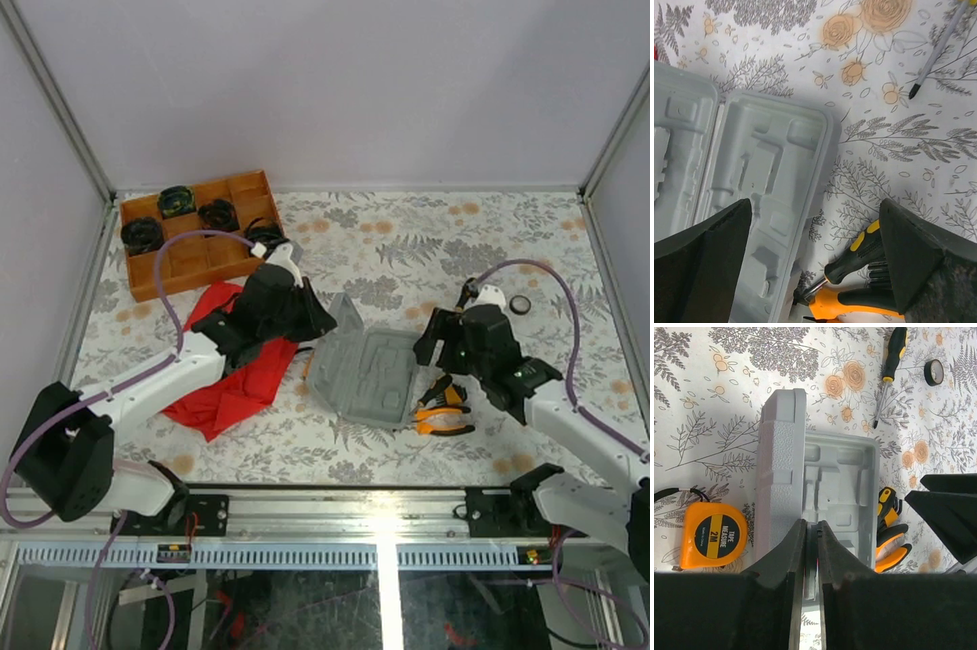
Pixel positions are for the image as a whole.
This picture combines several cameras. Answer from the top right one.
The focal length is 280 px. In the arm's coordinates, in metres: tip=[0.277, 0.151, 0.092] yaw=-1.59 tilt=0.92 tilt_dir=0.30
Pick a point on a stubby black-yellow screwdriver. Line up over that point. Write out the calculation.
Stubby black-yellow screwdriver: pixel (859, 258)
Where the gripper would land: (855, 192)
Gap right in the image ≈ 0.009 m
Gap up in the image ≈ -0.048 m
Image right, in the arm's axes = (cos(yaw), sin(yaw)) = (cos(-1.59), sin(-1.59)) = (-0.019, -1.000)
Image up, in the arm's axes = (-sin(yaw), cos(yaw)) = (1.000, -0.019)
Move = gap right · image right + gap up · image up = 0.009 · (-0.019, -1.000) + (-0.048) · (1.000, -0.019) = (-0.048, -0.008) m
New position = tip + move = (0.277, 0.151) + (-0.048, -0.008) = (0.229, 0.143) m
Distance to move = √((-0.048)² + (-0.008)²) = 0.049 m
Already lined up (within 0.02 m)? 0.049 ≥ 0.02, so no
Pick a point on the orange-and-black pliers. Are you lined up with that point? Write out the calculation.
Orange-and-black pliers: pixel (859, 309)
Where the gripper would land: (855, 192)
Gap right in the image ≈ 0.008 m
Gap up in the image ≈ -0.089 m
Image right, in the arm's axes = (cos(yaw), sin(yaw)) = (cos(-1.59), sin(-1.59)) = (-0.019, -1.000)
Image up, in the arm's axes = (-sin(yaw), cos(yaw)) = (1.000, -0.019)
Move = gap right · image right + gap up · image up = 0.008 · (-0.019, -1.000) + (-0.089) · (1.000, -0.019) = (-0.089, -0.006) m
New position = tip + move = (0.277, 0.151) + (-0.089, -0.006) = (0.188, 0.145) m
Distance to move = √((-0.089)² + (-0.006)²) = 0.089 m
Lined up (within 0.02 m)? 0.089 ≥ 0.02, so no
